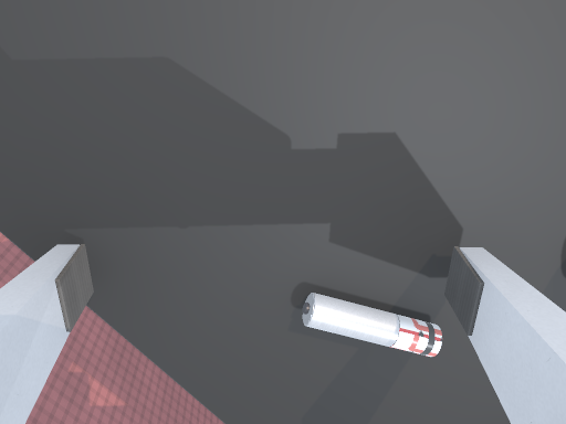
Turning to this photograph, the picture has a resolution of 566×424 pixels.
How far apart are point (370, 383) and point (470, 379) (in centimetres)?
3.6

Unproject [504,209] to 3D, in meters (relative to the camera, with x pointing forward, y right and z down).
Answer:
(0.139, 0.065, -0.001)

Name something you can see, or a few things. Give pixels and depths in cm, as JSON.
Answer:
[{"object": "battery", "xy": [371, 325], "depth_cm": 14.4}]

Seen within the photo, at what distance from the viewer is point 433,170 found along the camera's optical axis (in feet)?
0.431

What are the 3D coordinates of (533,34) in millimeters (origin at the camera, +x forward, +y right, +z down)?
(115, 62, -44)

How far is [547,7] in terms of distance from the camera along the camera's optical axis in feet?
0.369

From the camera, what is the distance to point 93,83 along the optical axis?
113mm

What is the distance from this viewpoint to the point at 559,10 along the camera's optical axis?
11.3 cm

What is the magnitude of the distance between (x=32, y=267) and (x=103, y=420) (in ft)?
1.492

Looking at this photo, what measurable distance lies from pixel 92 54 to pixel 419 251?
10.8 centimetres

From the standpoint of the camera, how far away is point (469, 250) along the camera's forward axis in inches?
5.27

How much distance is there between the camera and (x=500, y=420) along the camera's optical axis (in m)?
0.183

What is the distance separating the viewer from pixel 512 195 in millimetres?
137

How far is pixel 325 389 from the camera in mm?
170
